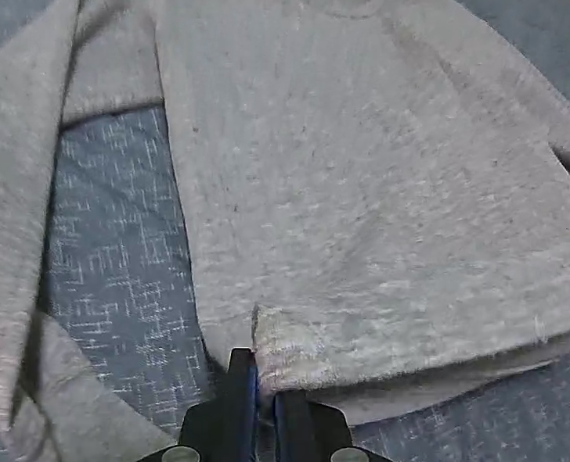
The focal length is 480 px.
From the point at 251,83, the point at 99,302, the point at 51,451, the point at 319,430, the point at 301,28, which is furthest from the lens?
the point at 301,28

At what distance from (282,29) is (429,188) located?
0.636ft

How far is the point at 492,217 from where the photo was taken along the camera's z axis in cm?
35.7

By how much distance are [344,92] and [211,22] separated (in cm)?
12.8

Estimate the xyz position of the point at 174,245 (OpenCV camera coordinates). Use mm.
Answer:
(-65, 8, 279)

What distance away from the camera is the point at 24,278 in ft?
0.692

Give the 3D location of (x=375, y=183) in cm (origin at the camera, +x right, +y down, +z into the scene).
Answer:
(6.5, -3.4, 34.1)

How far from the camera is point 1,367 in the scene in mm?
177

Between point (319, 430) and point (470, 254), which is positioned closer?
point (319, 430)

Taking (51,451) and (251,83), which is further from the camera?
(251,83)

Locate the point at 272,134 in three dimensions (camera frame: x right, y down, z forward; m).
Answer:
(-0.009, -0.067, 0.334)

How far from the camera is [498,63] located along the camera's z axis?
0.484 m

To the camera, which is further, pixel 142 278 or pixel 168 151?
pixel 168 151

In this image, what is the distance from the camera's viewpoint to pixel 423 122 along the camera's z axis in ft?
1.281

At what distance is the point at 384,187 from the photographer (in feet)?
1.118

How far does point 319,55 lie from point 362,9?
0.437 ft

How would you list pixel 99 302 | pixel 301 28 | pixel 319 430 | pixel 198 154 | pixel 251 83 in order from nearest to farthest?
pixel 319 430, pixel 99 302, pixel 198 154, pixel 251 83, pixel 301 28

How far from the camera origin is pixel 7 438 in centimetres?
18.9

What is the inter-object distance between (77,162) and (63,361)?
12.8cm

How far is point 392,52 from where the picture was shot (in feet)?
1.460

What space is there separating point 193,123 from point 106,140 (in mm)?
59

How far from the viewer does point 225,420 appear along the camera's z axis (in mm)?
95

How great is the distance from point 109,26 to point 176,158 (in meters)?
0.145
